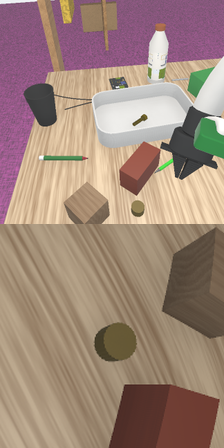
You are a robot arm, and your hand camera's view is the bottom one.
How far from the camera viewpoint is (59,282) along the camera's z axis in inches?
7.66

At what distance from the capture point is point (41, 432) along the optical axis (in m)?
0.175

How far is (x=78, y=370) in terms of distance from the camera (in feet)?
0.627

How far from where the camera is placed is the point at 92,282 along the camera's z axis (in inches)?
8.09

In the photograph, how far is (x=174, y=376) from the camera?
224 millimetres

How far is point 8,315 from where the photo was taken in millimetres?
176
